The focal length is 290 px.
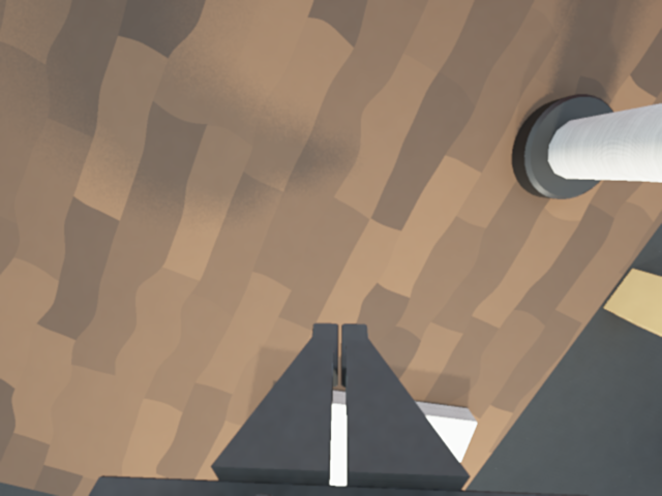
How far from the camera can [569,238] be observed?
0.298 meters

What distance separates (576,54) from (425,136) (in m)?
0.150

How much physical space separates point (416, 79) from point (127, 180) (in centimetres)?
26.5

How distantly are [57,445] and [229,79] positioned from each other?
417mm

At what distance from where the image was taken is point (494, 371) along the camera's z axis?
333mm

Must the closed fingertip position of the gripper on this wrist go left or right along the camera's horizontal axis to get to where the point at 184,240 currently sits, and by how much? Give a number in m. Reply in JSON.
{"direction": "left", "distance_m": 0.139}

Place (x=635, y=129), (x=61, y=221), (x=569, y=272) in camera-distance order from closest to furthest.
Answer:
(x=635, y=129) < (x=61, y=221) < (x=569, y=272)

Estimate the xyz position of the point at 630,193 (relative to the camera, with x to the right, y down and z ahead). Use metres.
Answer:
(0.305, -0.055, 0.291)

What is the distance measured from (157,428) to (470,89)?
1.524ft

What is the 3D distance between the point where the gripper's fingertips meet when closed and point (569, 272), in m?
0.316

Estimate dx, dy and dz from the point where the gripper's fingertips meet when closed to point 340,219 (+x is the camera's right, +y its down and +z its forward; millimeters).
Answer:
(6, -63, 153)

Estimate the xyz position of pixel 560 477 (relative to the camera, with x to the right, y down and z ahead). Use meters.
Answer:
(1.197, 1.203, 1.494)

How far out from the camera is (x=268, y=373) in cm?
30.8

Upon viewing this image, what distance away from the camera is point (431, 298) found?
302mm

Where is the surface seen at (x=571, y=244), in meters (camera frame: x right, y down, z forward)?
(0.252, -0.004, 0.300)

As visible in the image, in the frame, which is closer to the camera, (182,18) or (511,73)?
(182,18)

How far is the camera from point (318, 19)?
23.0cm

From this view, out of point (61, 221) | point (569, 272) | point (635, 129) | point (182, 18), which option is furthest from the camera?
point (569, 272)

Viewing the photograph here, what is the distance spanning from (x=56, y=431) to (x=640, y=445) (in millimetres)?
2389

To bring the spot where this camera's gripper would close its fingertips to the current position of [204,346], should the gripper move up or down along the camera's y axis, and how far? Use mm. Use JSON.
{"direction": "down", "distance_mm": 66}

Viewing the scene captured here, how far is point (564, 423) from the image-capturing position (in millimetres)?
1401

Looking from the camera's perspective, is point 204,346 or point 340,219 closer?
point 340,219

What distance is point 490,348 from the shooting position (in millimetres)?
324

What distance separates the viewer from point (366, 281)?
29.1cm

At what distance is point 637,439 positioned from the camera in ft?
4.831

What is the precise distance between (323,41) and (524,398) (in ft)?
1.447

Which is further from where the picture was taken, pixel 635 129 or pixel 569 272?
pixel 569 272
